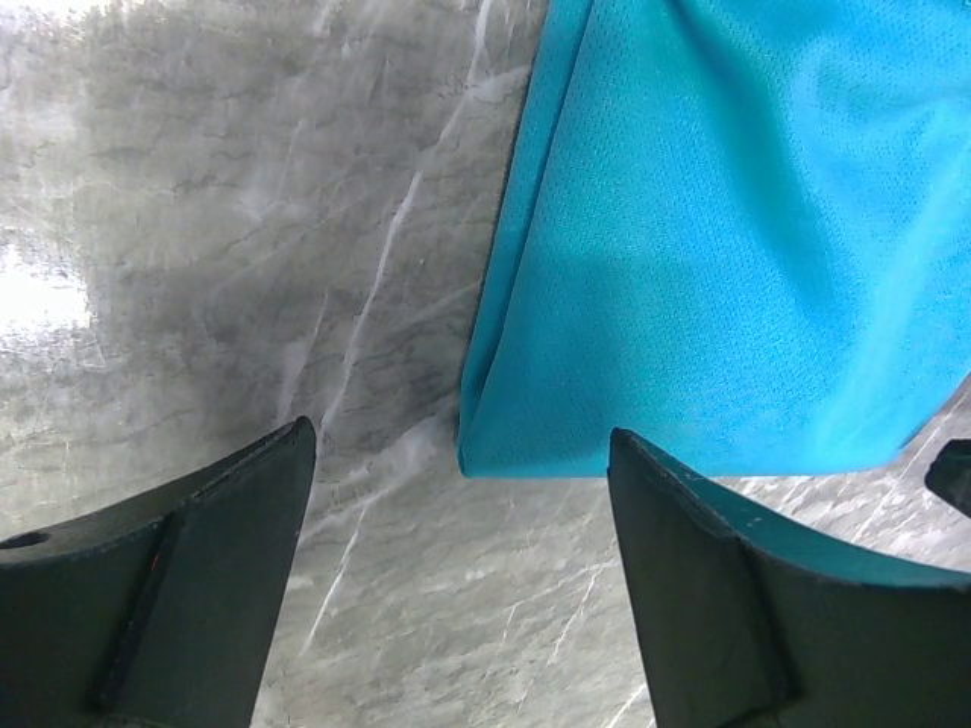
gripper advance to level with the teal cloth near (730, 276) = 4.0 cm
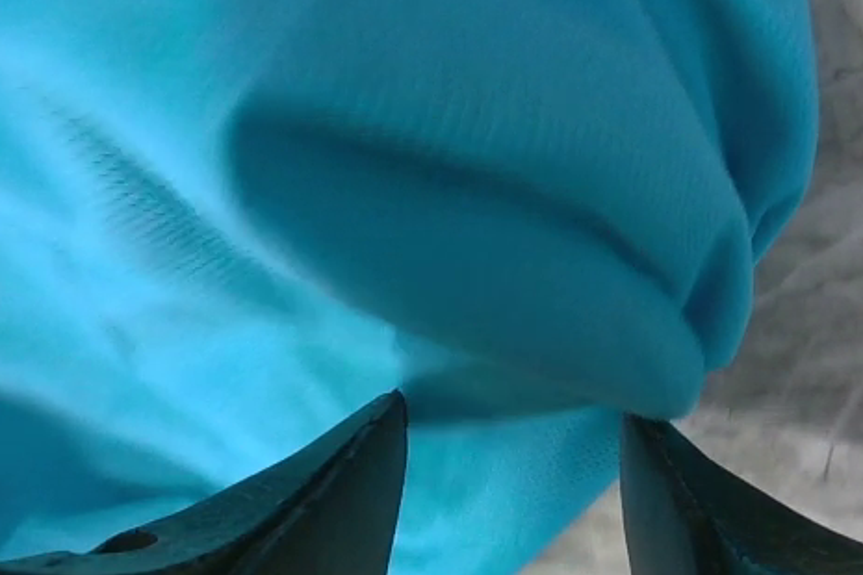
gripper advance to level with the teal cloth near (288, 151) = 0.5 cm
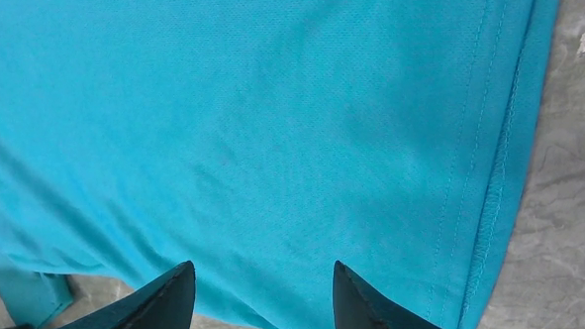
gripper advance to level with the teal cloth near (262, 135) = 10.2 cm
